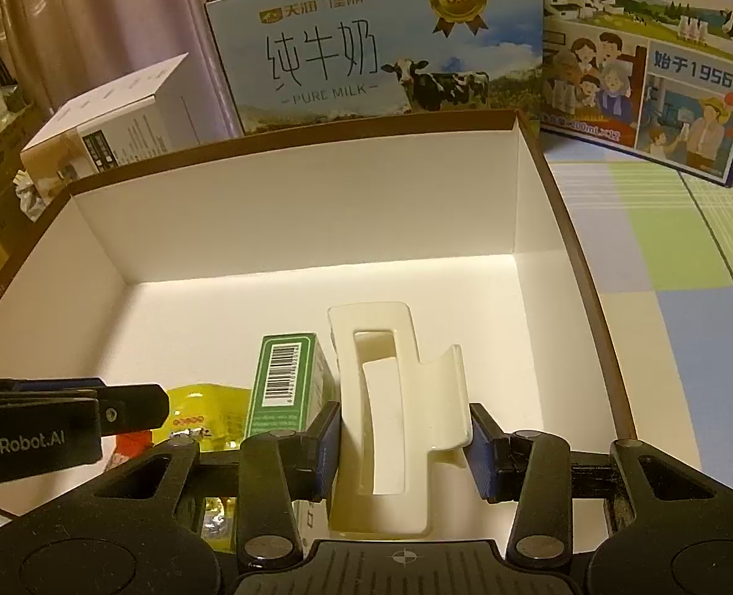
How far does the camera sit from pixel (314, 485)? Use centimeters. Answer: approximately 9.7 cm
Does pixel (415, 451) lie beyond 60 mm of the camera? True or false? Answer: true
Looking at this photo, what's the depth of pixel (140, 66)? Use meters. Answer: approximately 1.268 m
